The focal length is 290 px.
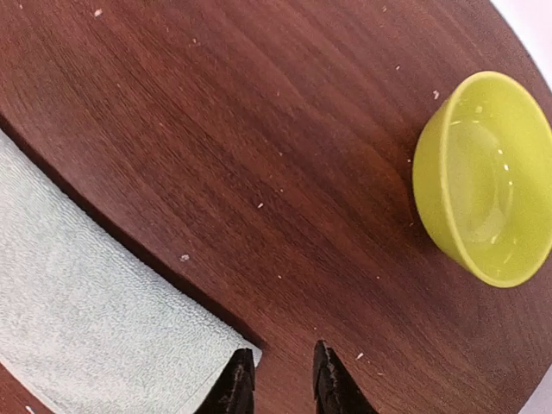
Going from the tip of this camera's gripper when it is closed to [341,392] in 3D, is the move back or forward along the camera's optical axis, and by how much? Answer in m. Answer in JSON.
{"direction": "back", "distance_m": 0.029}

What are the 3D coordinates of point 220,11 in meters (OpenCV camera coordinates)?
(-0.035, -0.114, 0.143)

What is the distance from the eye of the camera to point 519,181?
5.72 inches

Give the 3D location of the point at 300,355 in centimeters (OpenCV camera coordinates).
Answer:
(1.1, 8.4, 14.8)

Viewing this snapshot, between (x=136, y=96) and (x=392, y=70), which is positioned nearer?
(x=136, y=96)

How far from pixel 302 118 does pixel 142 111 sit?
8.5 centimetres

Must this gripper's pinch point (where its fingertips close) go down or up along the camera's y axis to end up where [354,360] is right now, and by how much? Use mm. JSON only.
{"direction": "down", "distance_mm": 38}

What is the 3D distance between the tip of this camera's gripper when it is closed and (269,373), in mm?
67

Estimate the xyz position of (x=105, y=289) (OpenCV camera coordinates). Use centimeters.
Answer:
(-9.2, 4.4, 13.2)

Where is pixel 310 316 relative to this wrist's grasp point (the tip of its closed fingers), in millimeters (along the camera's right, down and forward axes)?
(15, 5, 57)

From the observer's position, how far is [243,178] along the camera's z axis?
14.5 centimetres

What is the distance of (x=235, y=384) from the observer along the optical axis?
0.225 ft

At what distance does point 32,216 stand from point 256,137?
0.448 feet

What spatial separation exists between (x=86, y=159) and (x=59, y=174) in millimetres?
19

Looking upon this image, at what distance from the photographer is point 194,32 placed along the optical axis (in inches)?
5.56

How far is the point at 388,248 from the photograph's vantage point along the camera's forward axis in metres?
0.157

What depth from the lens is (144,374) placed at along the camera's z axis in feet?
0.439

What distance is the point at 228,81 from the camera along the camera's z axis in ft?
0.472

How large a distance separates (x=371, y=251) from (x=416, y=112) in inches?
3.54

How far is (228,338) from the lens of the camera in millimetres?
140

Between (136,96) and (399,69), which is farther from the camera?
(399,69)

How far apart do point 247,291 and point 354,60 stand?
14.4 cm

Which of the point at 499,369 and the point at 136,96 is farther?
the point at 499,369

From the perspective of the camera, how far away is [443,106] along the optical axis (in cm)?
11.6

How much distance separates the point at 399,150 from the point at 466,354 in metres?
0.159
